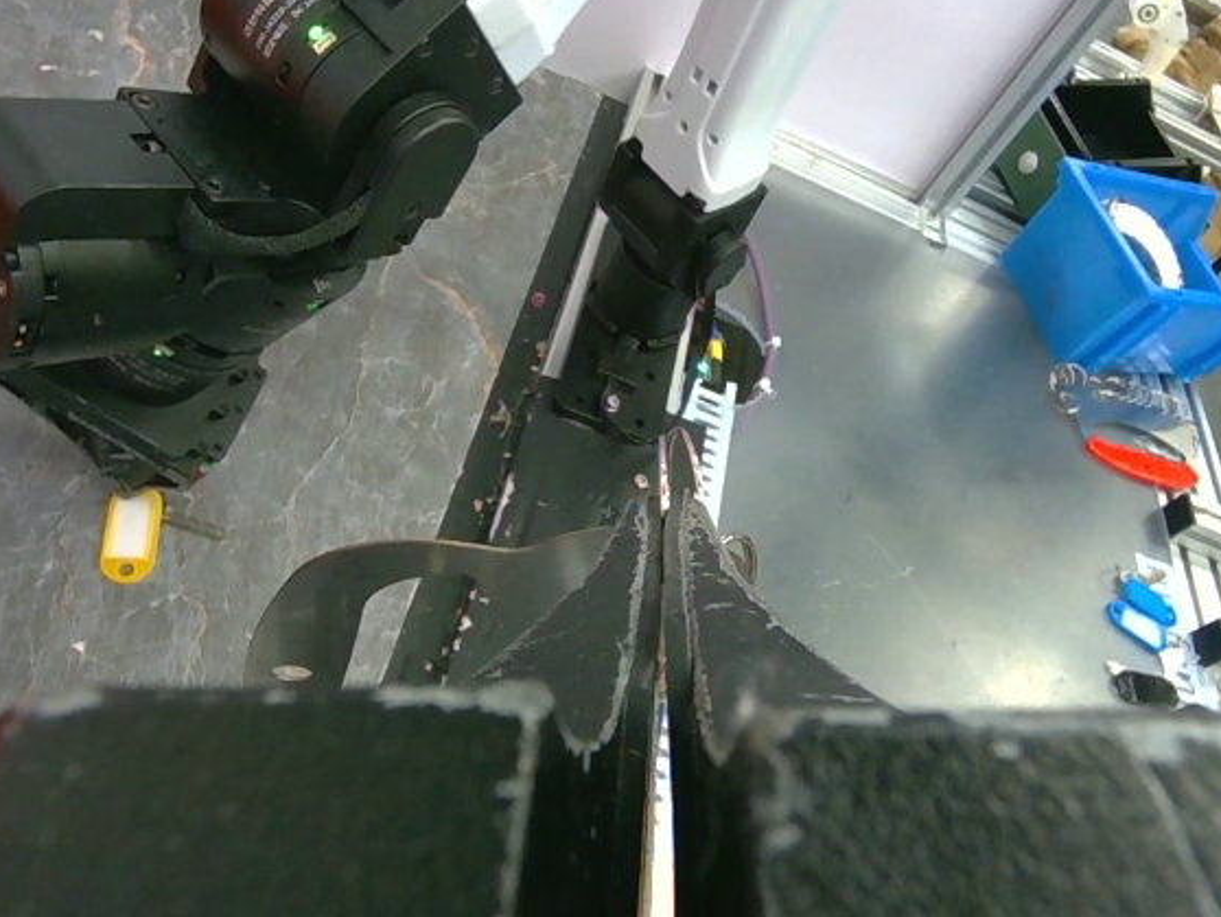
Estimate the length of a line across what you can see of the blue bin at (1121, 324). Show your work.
True size ≈ 18.6 cm
Edge pixels: (1132, 372), (1175, 181)
Apparent size = √((1175 - 1132)² + (372 - 181)²) = 196 px
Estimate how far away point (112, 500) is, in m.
0.438
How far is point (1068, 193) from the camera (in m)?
0.807
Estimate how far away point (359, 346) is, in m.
0.549
